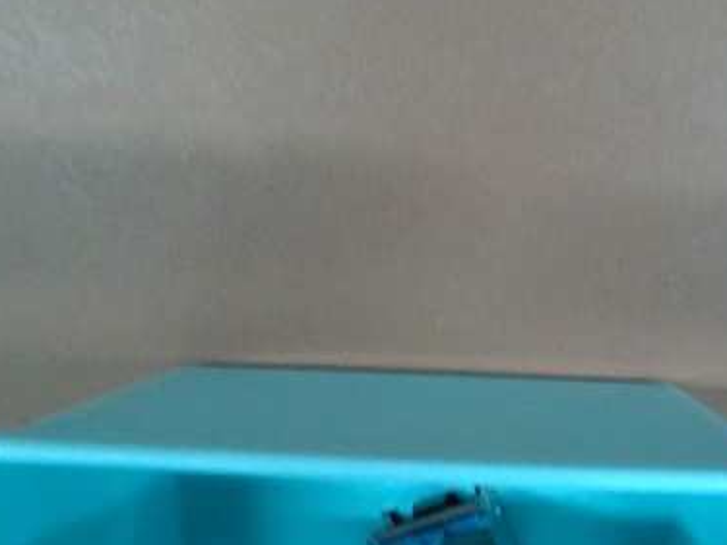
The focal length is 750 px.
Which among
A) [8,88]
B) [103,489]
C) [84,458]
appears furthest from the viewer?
[8,88]

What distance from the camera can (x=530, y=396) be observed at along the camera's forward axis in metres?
0.158

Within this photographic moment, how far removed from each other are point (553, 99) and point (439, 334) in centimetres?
5.9

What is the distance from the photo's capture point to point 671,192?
0.538 ft

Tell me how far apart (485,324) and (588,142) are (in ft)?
0.156

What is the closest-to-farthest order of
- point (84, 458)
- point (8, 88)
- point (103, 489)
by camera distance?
point (84, 458) → point (103, 489) → point (8, 88)

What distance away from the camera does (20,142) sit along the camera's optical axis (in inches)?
7.33

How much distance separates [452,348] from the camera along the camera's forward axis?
0.178m

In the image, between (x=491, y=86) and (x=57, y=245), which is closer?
(x=491, y=86)

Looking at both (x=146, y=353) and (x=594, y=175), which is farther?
(x=146, y=353)

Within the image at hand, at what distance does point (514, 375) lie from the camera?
0.177 m

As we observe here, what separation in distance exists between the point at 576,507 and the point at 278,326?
86mm

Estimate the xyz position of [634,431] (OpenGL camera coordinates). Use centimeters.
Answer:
(4.9, -2.9, -13.1)

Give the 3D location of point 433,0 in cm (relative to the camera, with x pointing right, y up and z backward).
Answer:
(1.5, 5.8, -16.6)

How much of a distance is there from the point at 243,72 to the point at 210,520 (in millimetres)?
110

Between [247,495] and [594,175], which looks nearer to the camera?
[594,175]

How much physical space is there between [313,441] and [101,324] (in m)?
0.086

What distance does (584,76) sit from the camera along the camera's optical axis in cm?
16.3

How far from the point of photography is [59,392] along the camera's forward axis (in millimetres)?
195

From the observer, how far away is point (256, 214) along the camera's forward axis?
180 mm

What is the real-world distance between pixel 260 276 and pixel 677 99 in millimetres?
103

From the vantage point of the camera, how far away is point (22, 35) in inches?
7.17

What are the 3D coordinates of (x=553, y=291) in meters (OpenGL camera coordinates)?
(0.044, -0.005, -0.172)
